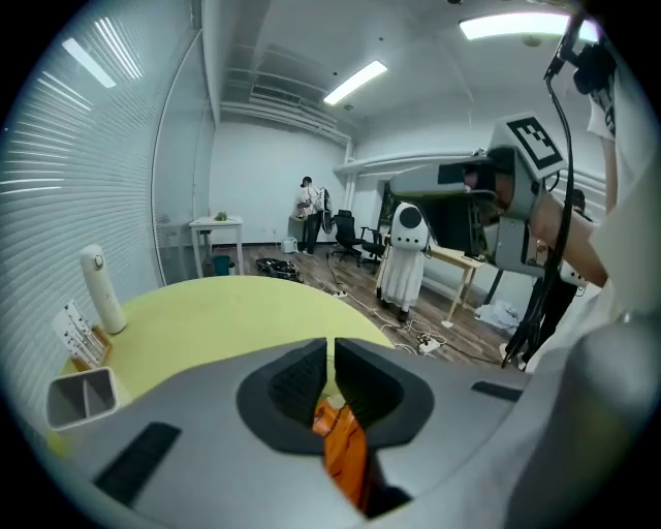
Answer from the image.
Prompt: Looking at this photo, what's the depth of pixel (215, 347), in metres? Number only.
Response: 0.25

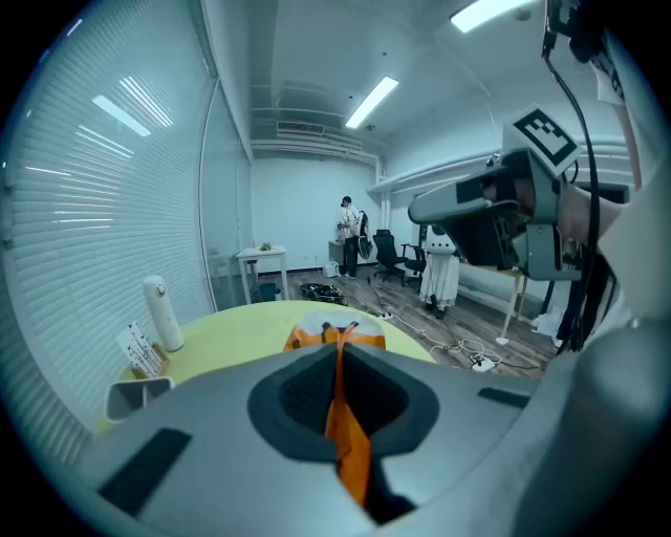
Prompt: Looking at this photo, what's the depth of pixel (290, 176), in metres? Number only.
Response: 3.02

